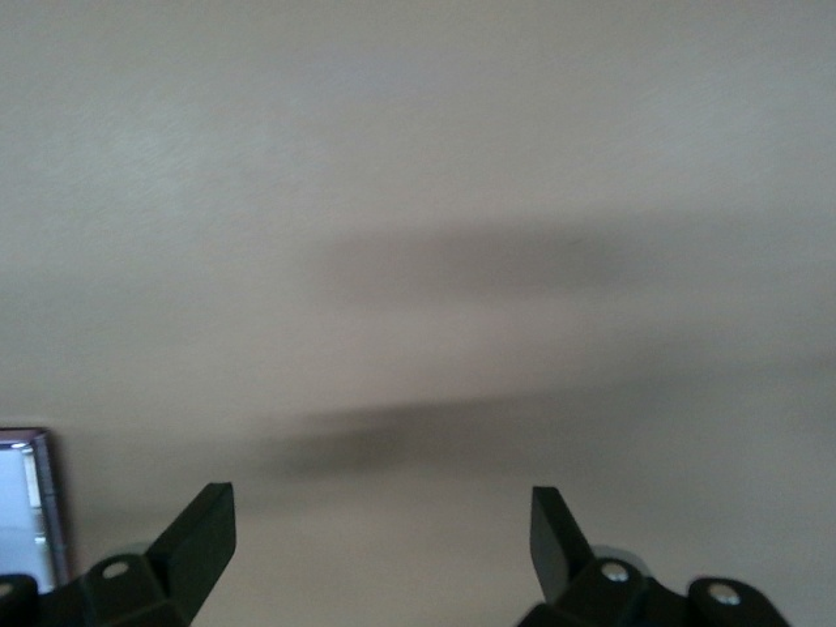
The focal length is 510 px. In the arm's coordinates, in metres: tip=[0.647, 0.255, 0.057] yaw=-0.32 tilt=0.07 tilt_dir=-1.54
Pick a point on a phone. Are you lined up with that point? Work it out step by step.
Phone: pixel (33, 512)
Going straight down, the gripper lands at: (392, 426)
Offset right in the picture: about -0.152 m
Offset up in the picture: about -0.029 m
Picture right, in the arm's axes = (cos(yaw), sin(yaw)) = (cos(-0.32), sin(-0.32)) = (0.949, -0.315)
Picture up, in the arm's axes = (-sin(yaw), cos(yaw)) = (0.315, 0.949)
Move = offset right * picture right + offset up * picture up = -0.152 * (0.949, -0.315) + (-0.029) * (0.315, 0.949) = (-0.153, 0.020) m
Target = tip + move = (0.647, 0.255) + (-0.153, 0.020) = (0.494, 0.275) m
Distance to move = sqrt((-0.153)^2 + 0.020^2) = 0.154 m
Lined up (within 0.02 m)? 0.154 >= 0.02, so no
